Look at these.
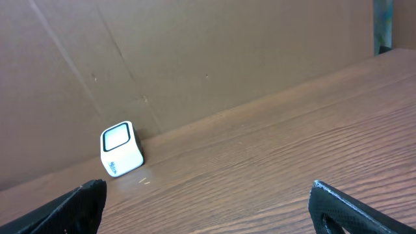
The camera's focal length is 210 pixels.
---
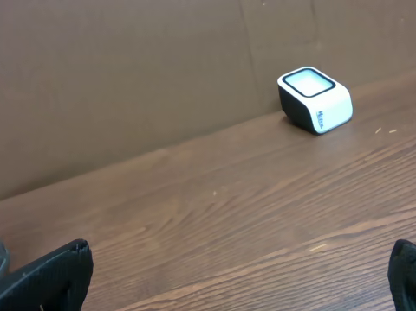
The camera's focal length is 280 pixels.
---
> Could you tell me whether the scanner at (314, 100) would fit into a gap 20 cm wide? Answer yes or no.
yes
